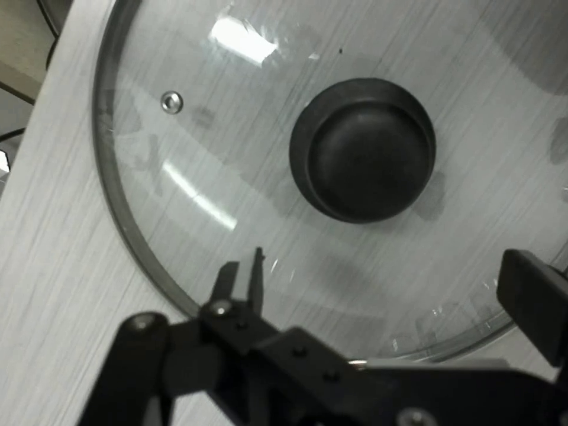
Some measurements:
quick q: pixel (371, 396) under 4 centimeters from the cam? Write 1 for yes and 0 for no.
0
